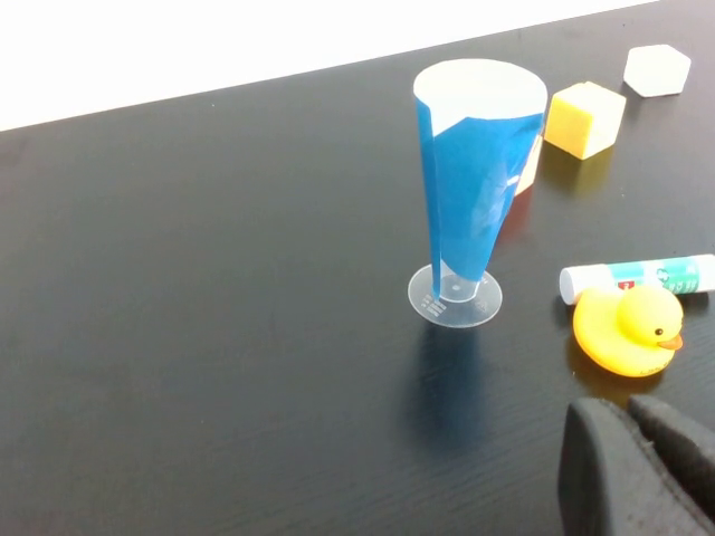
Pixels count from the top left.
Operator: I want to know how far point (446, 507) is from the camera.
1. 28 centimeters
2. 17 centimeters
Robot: 1
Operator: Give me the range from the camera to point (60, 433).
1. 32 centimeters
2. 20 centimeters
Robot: 1
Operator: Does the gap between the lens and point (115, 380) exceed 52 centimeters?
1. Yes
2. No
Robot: 2
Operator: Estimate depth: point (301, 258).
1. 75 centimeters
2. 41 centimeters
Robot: 2
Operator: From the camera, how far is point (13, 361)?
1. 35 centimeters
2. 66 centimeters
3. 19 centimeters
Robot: 1
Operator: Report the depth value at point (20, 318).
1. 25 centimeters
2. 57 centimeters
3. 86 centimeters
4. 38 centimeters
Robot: 4
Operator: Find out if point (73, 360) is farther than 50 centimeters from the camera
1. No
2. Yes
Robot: 1
